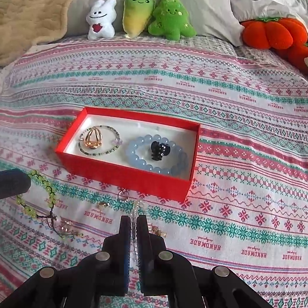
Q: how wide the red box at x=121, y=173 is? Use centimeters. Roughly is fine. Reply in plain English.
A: Width-wise, the red box at x=121, y=173 comes in at 11cm.
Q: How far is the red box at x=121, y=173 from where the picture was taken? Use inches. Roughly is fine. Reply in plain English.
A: The red box at x=121, y=173 appears at a camera distance of 9in.
